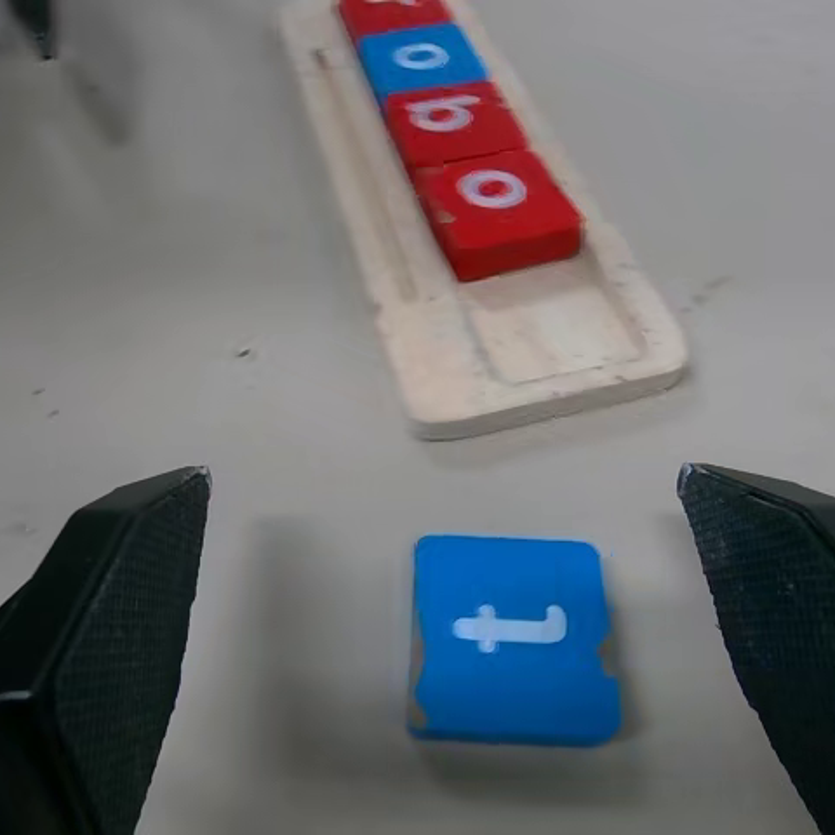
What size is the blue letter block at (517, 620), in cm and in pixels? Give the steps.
Real size: about 3.0 cm
Edges: (514, 741), (520, 539)
Apparent size = sqrt((520 - 514)^2 + (741 - 539)^2) = 202 px
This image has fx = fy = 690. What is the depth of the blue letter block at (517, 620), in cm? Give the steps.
Distance = focal length * real size / apparent size = 690 * 3.0 / 202 = 10.2 cm
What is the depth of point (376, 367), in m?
0.142
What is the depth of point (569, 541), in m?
0.111
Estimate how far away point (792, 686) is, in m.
0.074
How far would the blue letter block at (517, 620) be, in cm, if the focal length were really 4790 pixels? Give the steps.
Distance = focal length * real size / apparent size = 4790 * 3.0 / 202 = 71.1 cm
